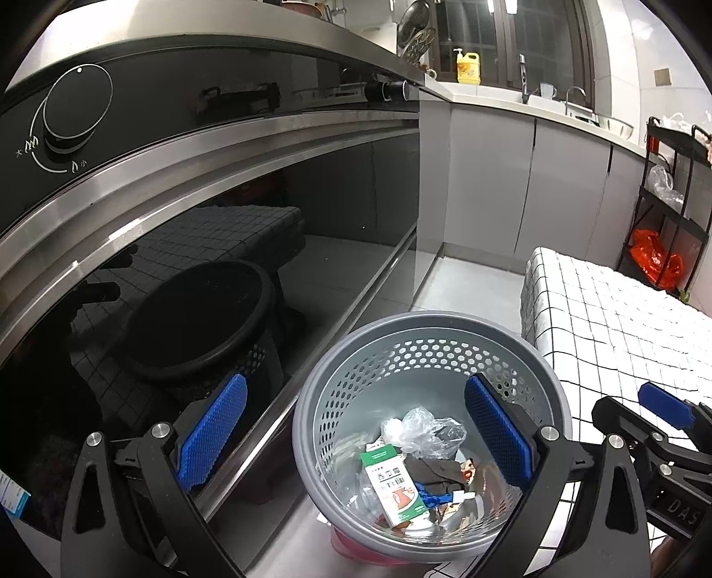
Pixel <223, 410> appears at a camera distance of 8.5 cm.
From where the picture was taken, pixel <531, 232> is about 99.9 cm away.
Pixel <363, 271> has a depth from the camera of 47.1 cm.
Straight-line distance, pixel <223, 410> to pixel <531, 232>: 126.7 cm.
